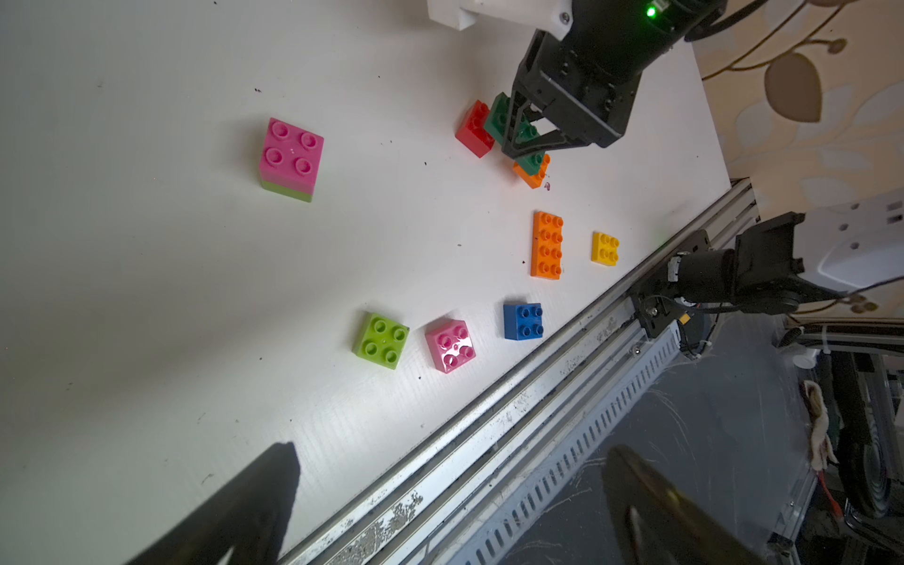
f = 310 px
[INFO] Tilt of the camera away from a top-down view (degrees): 27°
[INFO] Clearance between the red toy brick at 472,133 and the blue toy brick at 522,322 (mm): 134 millimetres
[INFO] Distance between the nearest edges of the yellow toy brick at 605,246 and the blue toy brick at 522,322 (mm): 109 millimetres
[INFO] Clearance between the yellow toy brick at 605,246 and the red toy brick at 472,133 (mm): 163 millimetres
